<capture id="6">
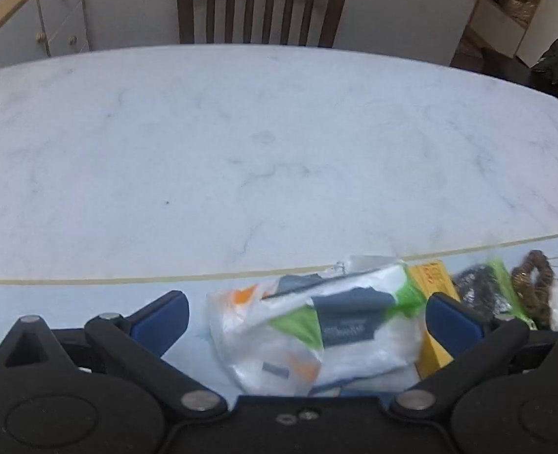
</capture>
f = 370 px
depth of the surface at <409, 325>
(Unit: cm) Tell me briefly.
Roughly 20.0 centimeters.

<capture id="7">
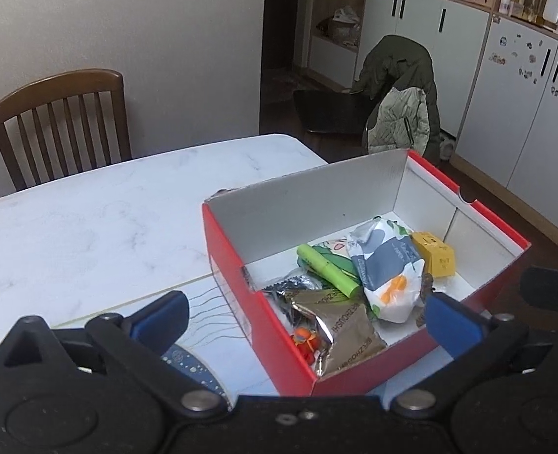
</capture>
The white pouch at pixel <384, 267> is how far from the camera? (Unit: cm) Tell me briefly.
That's 36.1 centimeters.

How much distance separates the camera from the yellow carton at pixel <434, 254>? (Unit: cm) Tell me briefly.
Approximately 38.2 centimeters.

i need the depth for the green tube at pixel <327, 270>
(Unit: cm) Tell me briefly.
Maybe 37.9 centimeters.

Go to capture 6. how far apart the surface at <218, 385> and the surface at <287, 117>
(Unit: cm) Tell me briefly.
About 24.6 centimeters, straight-line.

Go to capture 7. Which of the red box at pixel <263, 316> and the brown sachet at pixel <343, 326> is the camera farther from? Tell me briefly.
That's the brown sachet.

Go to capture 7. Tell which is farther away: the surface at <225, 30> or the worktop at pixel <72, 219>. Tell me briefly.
The surface at <225, 30> is further.

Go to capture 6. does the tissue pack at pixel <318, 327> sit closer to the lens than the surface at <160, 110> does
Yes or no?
yes

